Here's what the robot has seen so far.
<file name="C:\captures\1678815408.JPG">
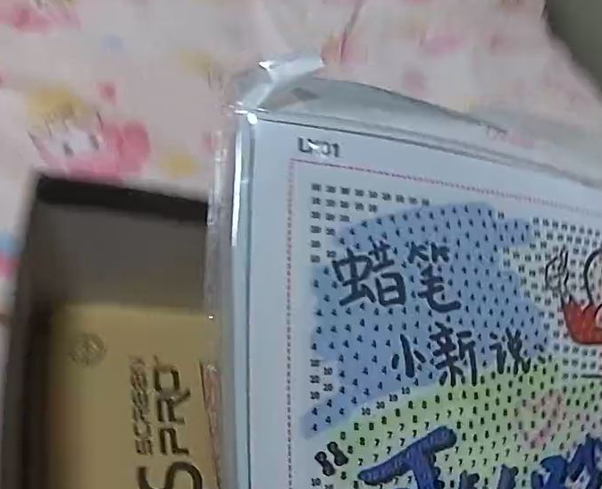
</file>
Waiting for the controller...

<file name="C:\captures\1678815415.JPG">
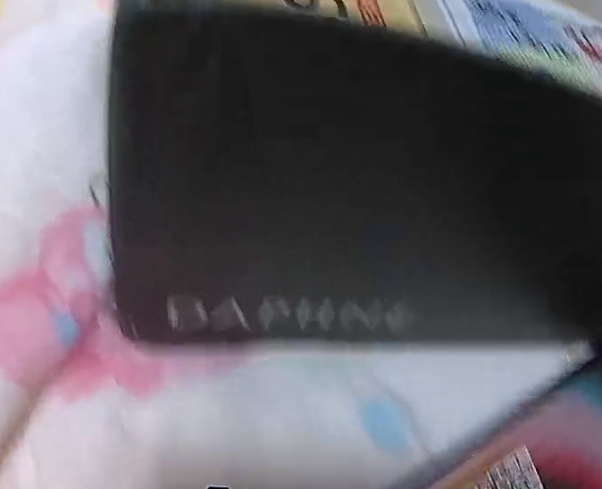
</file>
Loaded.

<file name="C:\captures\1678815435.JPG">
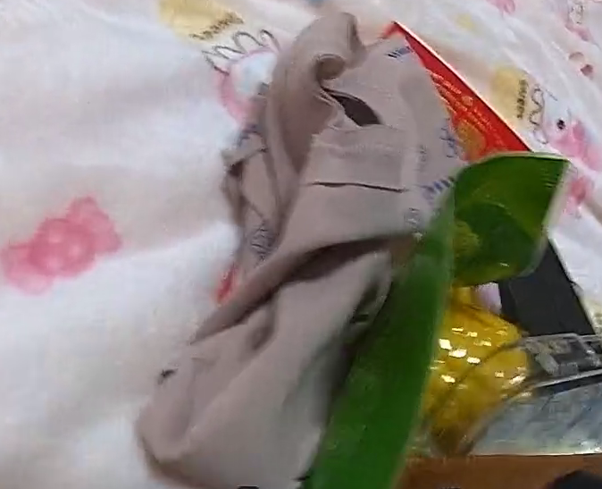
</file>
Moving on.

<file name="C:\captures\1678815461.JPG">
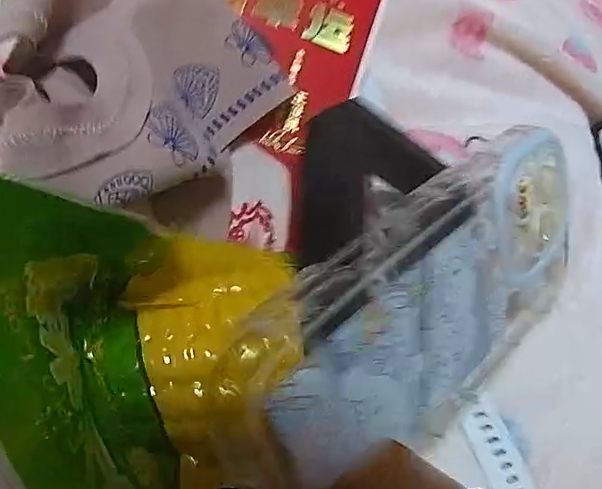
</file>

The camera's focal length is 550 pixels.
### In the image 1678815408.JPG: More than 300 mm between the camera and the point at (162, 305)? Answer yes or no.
No

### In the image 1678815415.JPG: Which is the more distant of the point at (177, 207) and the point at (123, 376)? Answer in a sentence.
Of the pair the point at (177, 207) and the point at (123, 376), the one farther out is the point at (123, 376).

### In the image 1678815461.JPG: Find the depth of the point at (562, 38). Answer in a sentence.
The distance from the camera to the point at (562, 38) is 280 mm.

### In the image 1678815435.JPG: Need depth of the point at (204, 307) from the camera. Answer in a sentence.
The camera's distance to the point at (204, 307) comes out to 153 mm.

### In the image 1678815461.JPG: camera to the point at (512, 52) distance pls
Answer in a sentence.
The depth of the point at (512, 52) is 252 mm.

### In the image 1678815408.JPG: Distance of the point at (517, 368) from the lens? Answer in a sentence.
The point at (517, 368) sits 125 mm from the camera.

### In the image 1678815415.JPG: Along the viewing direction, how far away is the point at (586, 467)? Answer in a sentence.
The point at (586, 467) is at a depth of 138 mm.

